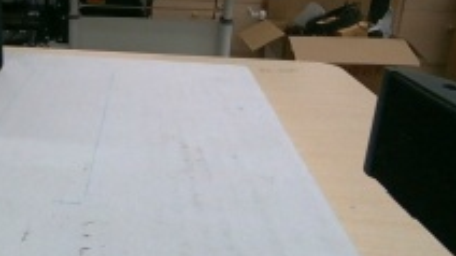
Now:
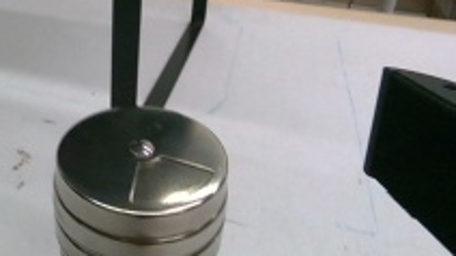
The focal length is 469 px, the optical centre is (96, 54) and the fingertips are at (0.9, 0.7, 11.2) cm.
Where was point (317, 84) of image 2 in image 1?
[81, 106]
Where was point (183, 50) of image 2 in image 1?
out of view
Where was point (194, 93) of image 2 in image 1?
out of view
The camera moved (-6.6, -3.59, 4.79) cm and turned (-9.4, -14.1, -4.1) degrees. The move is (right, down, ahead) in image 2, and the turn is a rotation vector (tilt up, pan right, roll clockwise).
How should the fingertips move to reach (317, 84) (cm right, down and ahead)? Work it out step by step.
Match in image 1: (81, 106)
Lens distortion: small
With the camera's turn undone = (81, 106) rotated by (9.4, 14.1, 4.1) degrees = (197, 32)
Shift in x = 197 - 317 = -120 px
Pixels from centre = 197 - 96 = 101 px
Depth = (focal length · move right - pixels from centre · move ahead) / shift = (469 · (-6.6) - 101 · 4.79) / (-120) = (-3095.4 - 483.79) / (-120) = -3579.19 / (-120) = 29.8 cm
Right of the camera = (x - centre x) · depth / focal length = (317 - 96) · 29.8 / 469 = 14.0 cm
Down from the camera = (y - centre y) · depth / focal length = (84 - 54) · 29.8 / 469 = 1.9 cm
Offset = (right, down, depth) - fingertips = (14.0, 1.9, 29.8) - (0.9, 0.7, 11.2) = (13.1, 1.2, 18.6) cm
Between the fingers? no
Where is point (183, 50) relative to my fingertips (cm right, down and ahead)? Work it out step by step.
Match in image 1: out of view, so can't triangulate
Depth ≈ 34.1 cm
Right of the camera = (x - centre x) · depth / focal length = (183 - 96) · 34.1 / 469 = 6.3 cm
Down from the camera = (y - centre y) · depth / focal length = (50 - 54) · 34.1 / 469 = -0.3 cm
Offset = (right, down, depth) - fingertips = (6.3, -0.3, 34.1) - (0.9, 0.7, 11.2) = (5.4, -1.0, 22.9) cm
Between the fingers? no
